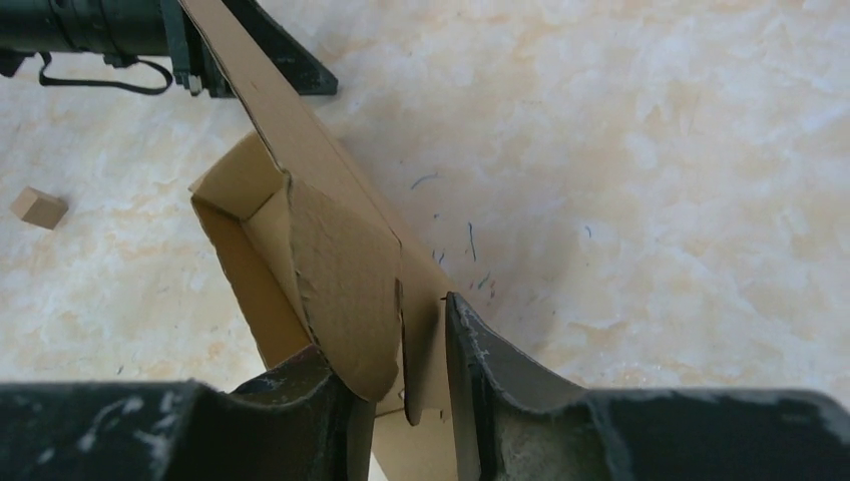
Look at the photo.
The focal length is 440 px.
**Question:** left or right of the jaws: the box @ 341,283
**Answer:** left

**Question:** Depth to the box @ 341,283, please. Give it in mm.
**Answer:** approx. 81 millimetres

